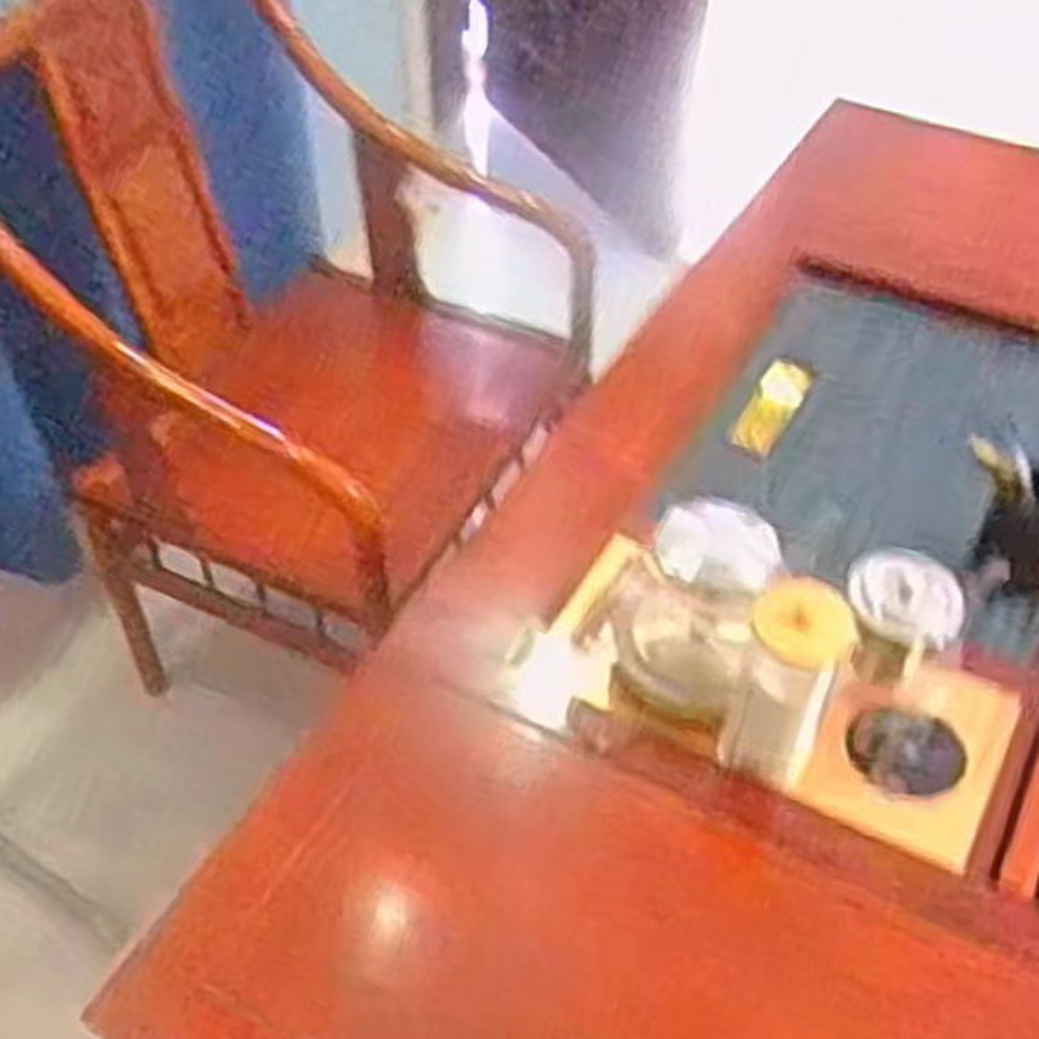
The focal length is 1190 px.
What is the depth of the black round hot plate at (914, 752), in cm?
97.2
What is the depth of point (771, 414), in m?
1.296
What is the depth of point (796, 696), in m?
0.851
